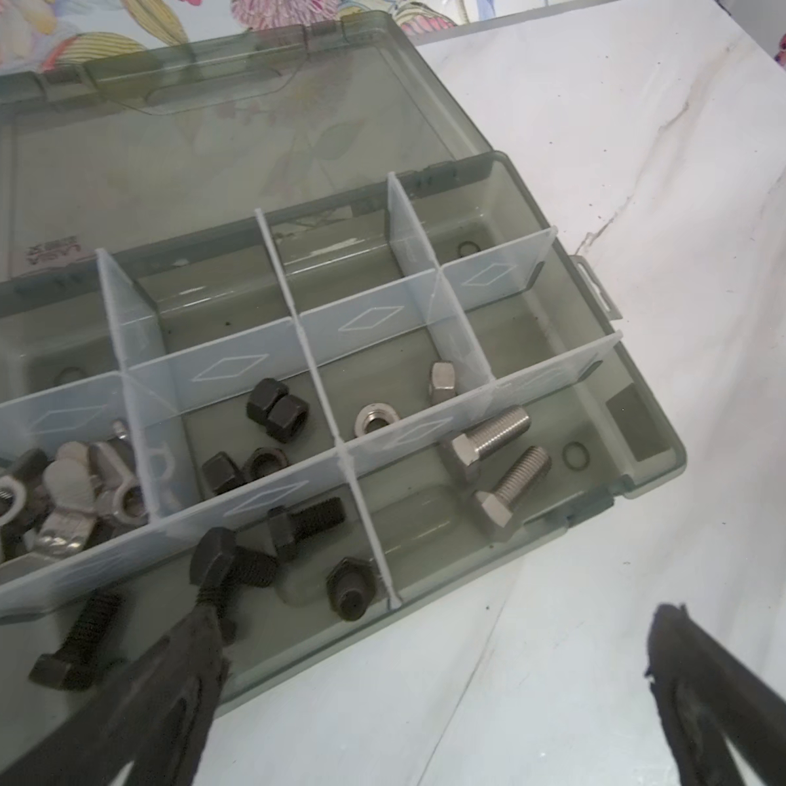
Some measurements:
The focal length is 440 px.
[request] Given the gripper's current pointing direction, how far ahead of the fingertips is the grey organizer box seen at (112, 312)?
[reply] around 12.5 cm
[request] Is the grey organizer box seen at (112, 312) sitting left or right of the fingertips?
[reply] left
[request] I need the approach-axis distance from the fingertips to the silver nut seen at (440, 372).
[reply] around 15.0 cm
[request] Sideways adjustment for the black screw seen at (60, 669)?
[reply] left: 14.6 cm
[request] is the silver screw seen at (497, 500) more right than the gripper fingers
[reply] yep
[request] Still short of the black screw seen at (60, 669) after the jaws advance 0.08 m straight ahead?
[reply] nope
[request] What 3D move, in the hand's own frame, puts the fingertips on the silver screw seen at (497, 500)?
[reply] right: 3.1 cm, down: 5.6 cm, forward: 10.5 cm
